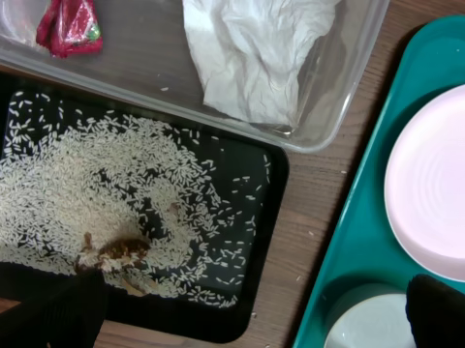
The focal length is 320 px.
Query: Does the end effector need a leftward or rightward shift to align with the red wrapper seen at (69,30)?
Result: left
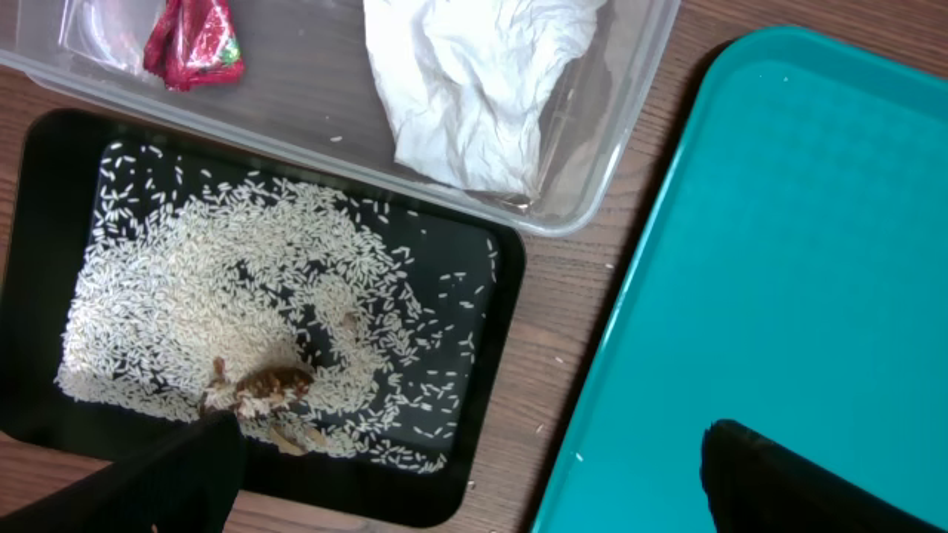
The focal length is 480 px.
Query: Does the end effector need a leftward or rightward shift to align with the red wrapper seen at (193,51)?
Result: left
